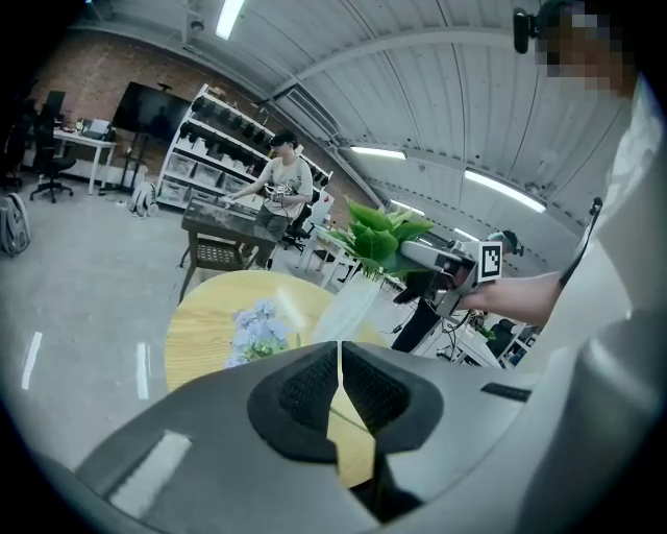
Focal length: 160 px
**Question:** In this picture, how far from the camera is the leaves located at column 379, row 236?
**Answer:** 0.22m

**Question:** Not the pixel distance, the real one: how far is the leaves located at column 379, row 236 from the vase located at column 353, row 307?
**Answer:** 0.13m

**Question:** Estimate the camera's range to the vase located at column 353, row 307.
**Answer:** 0.26m

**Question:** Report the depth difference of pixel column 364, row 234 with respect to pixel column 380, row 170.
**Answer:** -3.72m

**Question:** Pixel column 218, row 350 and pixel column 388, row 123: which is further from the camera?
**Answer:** pixel column 388, row 123

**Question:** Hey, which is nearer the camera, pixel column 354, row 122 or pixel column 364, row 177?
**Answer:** pixel column 354, row 122

